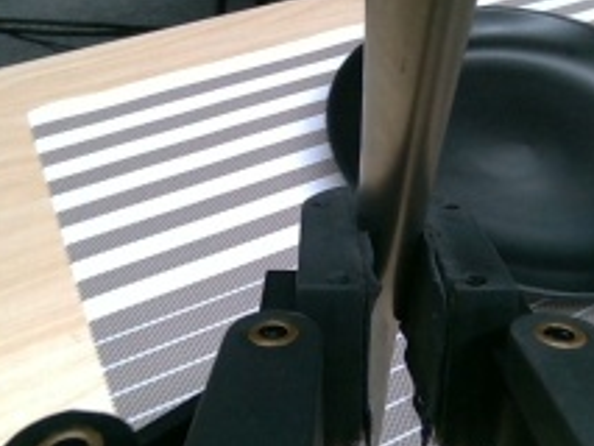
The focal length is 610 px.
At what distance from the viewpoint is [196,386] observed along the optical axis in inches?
9.74

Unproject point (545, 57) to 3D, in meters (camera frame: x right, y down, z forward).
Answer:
(0.149, -0.100, 0.352)

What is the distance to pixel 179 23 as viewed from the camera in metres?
1.455

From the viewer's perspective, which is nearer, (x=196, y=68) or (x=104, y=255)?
(x=104, y=255)

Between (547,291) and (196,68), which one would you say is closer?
(547,291)

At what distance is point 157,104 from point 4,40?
1.282m

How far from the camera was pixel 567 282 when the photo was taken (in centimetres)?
25.0

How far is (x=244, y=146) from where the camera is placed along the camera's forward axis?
0.331 meters

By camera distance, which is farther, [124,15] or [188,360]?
[124,15]

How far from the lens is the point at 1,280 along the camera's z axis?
28.1 cm

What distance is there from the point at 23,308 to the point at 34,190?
0.228 feet

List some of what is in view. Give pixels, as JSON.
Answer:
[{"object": "knife", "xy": [416, 45]}]

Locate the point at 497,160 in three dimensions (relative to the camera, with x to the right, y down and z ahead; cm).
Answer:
(10.6, -3.3, 31.2)

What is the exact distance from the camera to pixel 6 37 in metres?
1.435

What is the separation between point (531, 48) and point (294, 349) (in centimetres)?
34.0

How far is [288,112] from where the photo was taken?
0.347 meters

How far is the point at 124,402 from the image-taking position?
244 millimetres

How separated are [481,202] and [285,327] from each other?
0.789 feet
